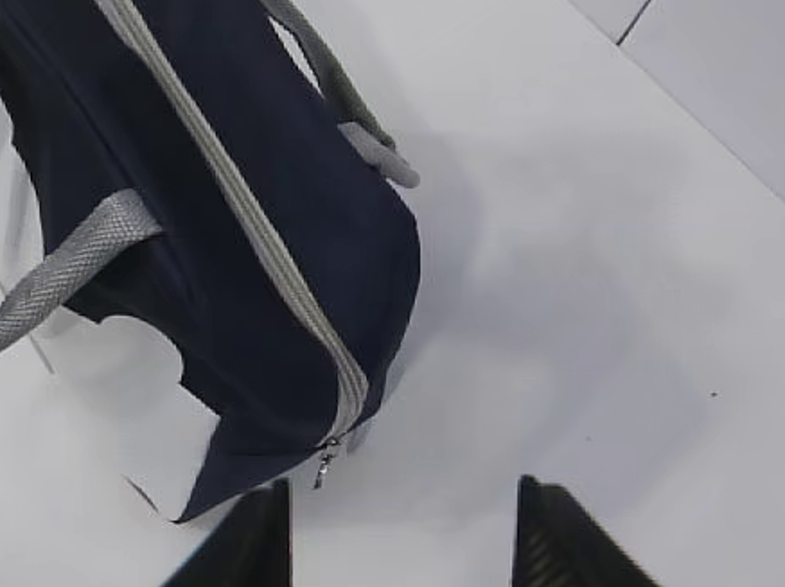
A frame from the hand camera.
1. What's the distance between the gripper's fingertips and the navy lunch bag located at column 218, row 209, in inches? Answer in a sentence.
Distance from the claw tips to the navy lunch bag located at column 218, row 209 is estimated at 9.4 inches.
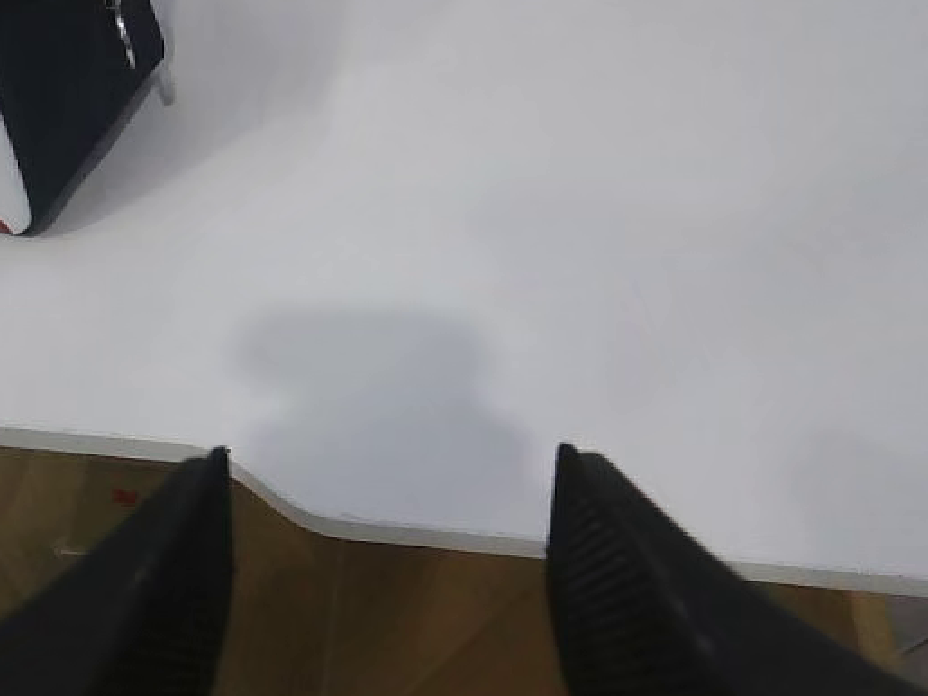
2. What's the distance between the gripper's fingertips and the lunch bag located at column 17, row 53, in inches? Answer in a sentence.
Distance from the claw tips to the lunch bag located at column 17, row 53 is estimated at 11.5 inches.
